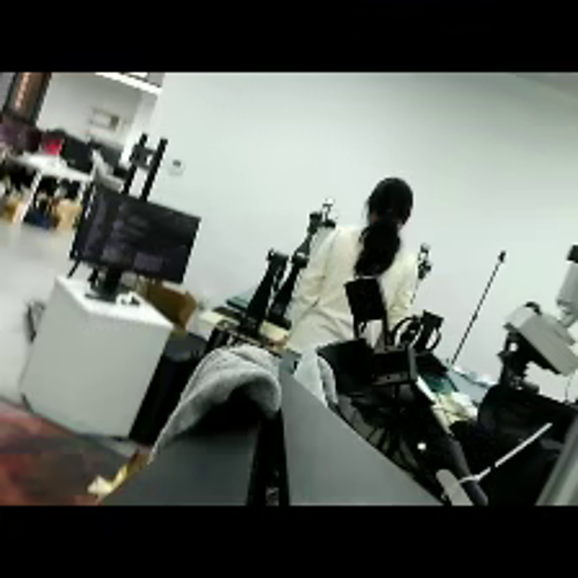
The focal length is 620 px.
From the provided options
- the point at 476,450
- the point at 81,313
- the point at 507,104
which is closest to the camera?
the point at 476,450

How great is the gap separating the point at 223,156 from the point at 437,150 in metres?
1.556

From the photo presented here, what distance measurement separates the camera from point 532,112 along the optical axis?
429.1 centimetres

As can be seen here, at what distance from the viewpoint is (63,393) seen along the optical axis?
2.491 m

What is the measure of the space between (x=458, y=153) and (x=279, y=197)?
4.271 ft

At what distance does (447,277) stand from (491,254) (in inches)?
13.36

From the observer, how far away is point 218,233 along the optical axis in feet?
15.281

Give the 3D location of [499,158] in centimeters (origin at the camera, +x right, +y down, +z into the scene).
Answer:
(161.0, -98.2, 433.7)

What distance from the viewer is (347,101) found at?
176.00 inches

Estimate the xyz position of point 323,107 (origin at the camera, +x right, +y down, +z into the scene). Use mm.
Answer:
(395, -1393, 4497)

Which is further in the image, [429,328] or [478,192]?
[478,192]

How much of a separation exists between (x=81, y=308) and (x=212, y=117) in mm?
2585

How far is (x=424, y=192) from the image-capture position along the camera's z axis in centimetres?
442.0

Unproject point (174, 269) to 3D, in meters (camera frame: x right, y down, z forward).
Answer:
(-0.450, -0.137, 2.927)

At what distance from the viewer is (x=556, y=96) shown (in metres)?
4.263

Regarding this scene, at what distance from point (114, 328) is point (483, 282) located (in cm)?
285.2

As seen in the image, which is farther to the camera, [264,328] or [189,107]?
[189,107]

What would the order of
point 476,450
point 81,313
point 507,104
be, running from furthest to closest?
point 507,104, point 81,313, point 476,450

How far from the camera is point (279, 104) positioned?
14.906 ft

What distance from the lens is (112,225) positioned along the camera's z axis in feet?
8.731

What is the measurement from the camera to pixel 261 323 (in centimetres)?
287.1

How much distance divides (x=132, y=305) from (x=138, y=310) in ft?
0.213

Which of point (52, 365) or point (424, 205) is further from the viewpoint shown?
point (424, 205)
